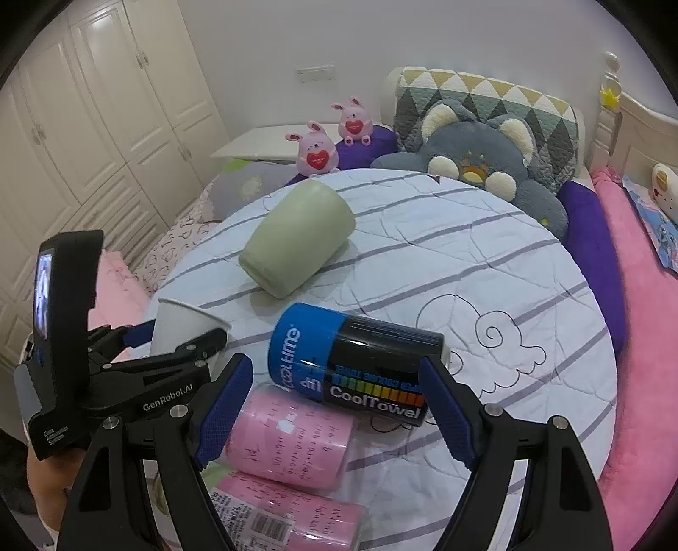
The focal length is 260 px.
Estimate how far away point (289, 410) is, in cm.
14.2
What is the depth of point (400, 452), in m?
0.15
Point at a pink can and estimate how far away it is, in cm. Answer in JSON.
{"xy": [288, 438], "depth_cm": 12.6}
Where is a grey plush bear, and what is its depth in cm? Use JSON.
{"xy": [493, 155], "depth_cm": 55.9}
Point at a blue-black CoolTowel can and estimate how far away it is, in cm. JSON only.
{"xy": [359, 364], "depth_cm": 14.3}
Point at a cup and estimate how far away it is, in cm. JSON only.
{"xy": [312, 222], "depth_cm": 22.6}
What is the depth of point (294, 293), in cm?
25.6
